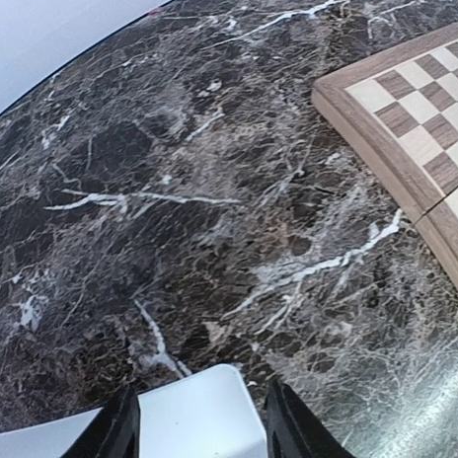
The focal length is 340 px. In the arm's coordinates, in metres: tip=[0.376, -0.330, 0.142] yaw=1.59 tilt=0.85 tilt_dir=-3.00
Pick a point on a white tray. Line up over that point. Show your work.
White tray: pixel (201, 416)
Where the gripper would land: (229, 382)
Offset right in the image ≈ -0.018 m
Offset up in the image ≈ -0.023 m
Image right, in the arm's axes = (cos(yaw), sin(yaw)) = (cos(1.59), sin(1.59)) = (-0.019, 1.000)
Image up, in the arm's axes = (-sin(yaw), cos(yaw)) = (-1.000, -0.019)
Move = offset right * image right + offset up * image up = -0.018 * (-0.019, 1.000) + (-0.023) * (-1.000, -0.019) = (0.023, -0.018) m
Target = tip + move = (0.376, -0.330) + (0.023, -0.018) = (0.399, -0.348) m
Length of the move = sqrt(0.023^2 + (-0.018)^2) = 0.029 m
Lined up already (within 0.02 m)? 0.029 >= 0.02, so no
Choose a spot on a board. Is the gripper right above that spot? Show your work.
Board: pixel (425, 108)
Where the gripper would land: (229, 382)
Offset right in the image ≈ 0.186 m
Offset up in the image ≈ 0.194 m
Image right, in the arm's axes = (cos(yaw), sin(yaw)) = (cos(1.59), sin(1.59)) = (-0.019, 1.000)
Image up, in the arm's axes = (-sin(yaw), cos(yaw)) = (-1.000, -0.019)
Move = offset right * image right + offset up * image up = 0.186 * (-0.019, 1.000) + 0.194 * (-1.000, -0.019) = (-0.198, 0.182) m
Target = tip + move = (0.376, -0.330) + (-0.198, 0.182) = (0.178, -0.148) m
Length of the move = sqrt((-0.198)^2 + 0.182^2) = 0.269 m
Lined up (within 0.02 m)? 0.269 >= 0.02, so no
